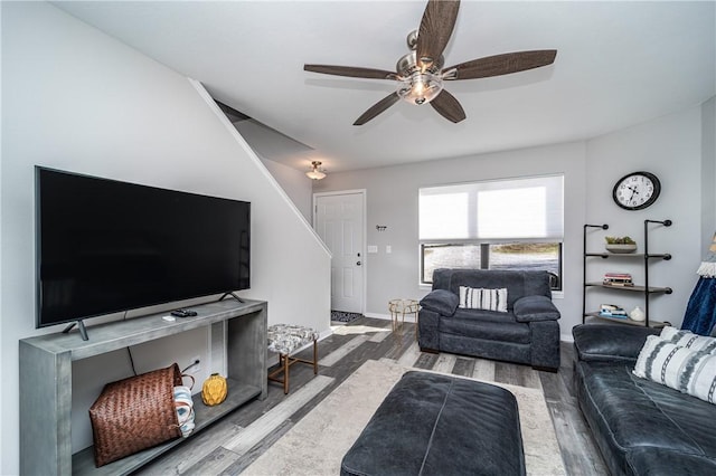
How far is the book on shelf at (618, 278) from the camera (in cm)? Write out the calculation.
Edge pixels: (603, 278), (632, 280)
Physical size ≈ 33.2 cm
Apparent size = √((632 − 603)² + (280 − 278)²) = 29 px
Focal length ≈ 290 px
Depth = focal length × physical size ÷ apparent size = 290 × 33.2 ÷ 29 = 332.0 cm
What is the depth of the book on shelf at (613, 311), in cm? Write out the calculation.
Edge pixels: (599, 311), (627, 315)
Physical size ≈ 33.1 cm
Apparent size = √((627 − 599)² + (315 − 311)²) = 28 px
Depth = focal length × physical size ÷ apparent size = 290 × 33.1 ÷ 28 = 342.8 cm
